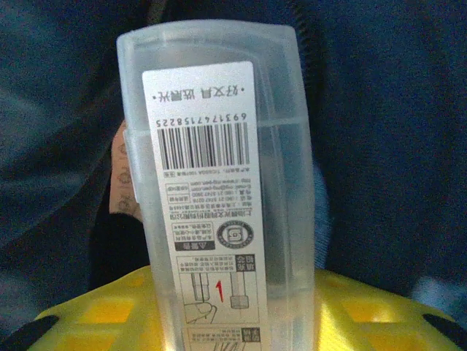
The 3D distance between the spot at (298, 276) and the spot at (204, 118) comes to 4.4 centimetres.
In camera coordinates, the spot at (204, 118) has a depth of 6.2 centimetres.
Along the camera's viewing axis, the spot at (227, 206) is 6.6 centimetres out.
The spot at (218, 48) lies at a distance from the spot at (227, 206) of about 3.5 centimetres.
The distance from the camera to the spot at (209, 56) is 6.1 centimetres.
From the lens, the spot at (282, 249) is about 6.8 centimetres away.
